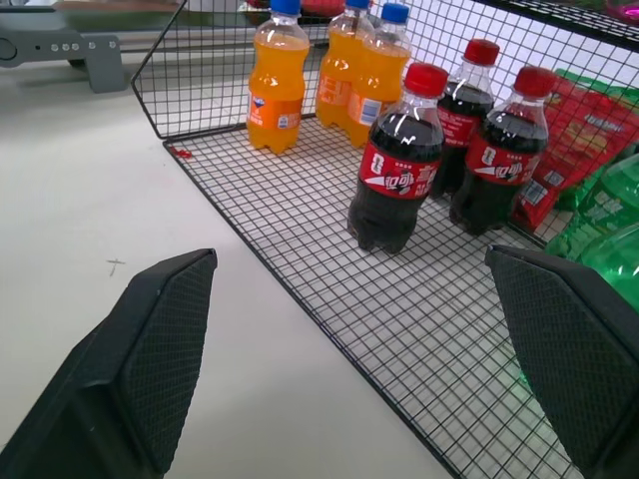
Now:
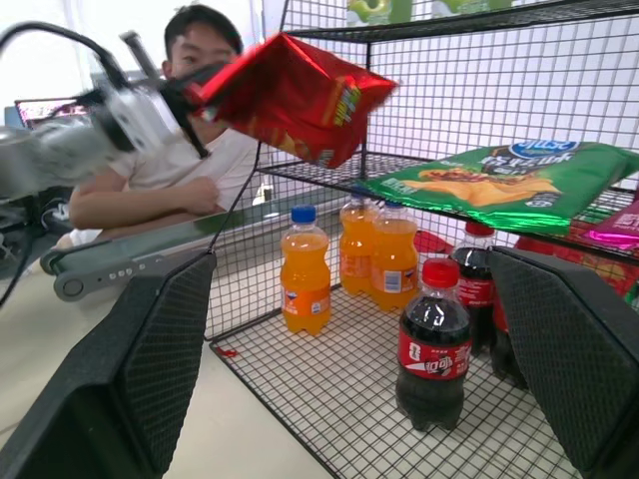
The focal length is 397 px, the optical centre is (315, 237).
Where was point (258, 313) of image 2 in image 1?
[220, 123]
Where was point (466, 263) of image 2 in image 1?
[454, 96]
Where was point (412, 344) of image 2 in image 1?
[377, 155]
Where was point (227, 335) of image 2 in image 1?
[183, 138]
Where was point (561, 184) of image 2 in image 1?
out of view
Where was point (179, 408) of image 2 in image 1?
on the gripper
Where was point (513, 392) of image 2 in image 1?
[463, 236]
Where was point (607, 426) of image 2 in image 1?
on the gripper
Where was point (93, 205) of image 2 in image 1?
out of view
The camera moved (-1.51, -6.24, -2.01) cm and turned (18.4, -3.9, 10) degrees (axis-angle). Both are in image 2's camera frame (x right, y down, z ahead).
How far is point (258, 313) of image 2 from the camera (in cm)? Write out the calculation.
In image 1: (220, 123)
Lens distortion: small
Without the rotation = (220, 123) rotated by (-18.4, 3.9, -10) degrees = (244, 268)
Shift in y = 268 - 313 = -45 px
Pixels from centre = 268 - 237 = 31 px
Depth = (focal length * move down - pixels from centre * move ahead) / shift = (397 * (-6.24) - 31 * (-2.01)) / (-45) = (-2477.28 - (-62.31)) / (-45) = -2414.97 / (-45) = 53.7 cm
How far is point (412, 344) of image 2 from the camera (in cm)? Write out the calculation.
In image 1: (377, 155)
Lens distortion: small
Without the rotation = (377, 155) rotated by (-18.4, 3.9, -10) degrees = (400, 271)
Shift in y = 271 - 344 = -73 px
Pixels from centre = 271 - 237 = 34 px
Depth = (focal length * move down - pixels from centre * move ahead) / shift = (397 * (-6.24) - 34 * (-2.01)) / (-73) = (-2477.28 - (-68.34)) / (-73) = -2408.94 / (-73) = 33.0 cm
